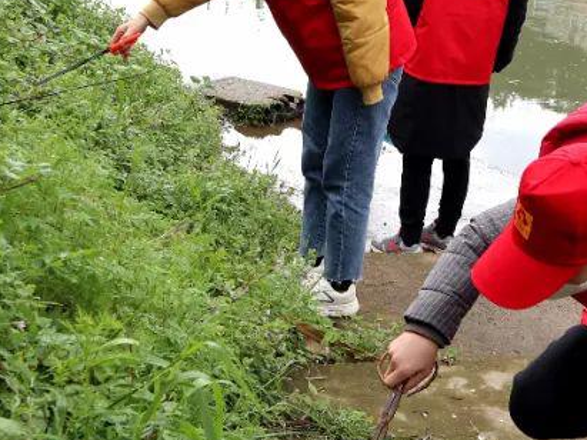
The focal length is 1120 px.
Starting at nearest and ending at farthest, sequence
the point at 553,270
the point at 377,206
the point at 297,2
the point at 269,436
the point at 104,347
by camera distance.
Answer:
the point at 553,270 < the point at 104,347 < the point at 269,436 < the point at 297,2 < the point at 377,206

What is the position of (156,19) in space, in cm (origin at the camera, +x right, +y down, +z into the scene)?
(-46, -69, 390)

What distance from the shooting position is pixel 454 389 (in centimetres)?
368

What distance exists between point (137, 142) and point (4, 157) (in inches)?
81.5

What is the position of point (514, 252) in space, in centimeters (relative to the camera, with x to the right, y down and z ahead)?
(45, 7, 226)

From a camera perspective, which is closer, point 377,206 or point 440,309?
point 440,309

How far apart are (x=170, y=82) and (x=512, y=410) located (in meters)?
3.68

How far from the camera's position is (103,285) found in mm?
2967

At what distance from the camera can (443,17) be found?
16.1ft

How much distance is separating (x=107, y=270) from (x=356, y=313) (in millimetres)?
1463

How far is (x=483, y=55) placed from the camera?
499cm

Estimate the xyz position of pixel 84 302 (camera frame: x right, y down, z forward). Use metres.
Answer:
(-0.51, 0.20, 2.93)

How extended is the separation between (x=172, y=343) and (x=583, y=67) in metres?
7.05

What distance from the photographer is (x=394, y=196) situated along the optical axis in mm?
6245

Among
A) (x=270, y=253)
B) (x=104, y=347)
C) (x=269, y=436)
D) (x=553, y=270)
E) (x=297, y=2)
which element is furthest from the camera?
(x=270, y=253)

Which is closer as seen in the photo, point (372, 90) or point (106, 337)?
point (106, 337)

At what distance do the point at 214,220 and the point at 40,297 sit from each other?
176 centimetres

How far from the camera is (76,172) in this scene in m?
3.45

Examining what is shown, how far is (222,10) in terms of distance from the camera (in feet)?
32.6

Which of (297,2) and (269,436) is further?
(297,2)

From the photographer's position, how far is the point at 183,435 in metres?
2.51

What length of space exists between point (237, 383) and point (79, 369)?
709mm

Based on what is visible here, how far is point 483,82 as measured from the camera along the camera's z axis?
16.6ft
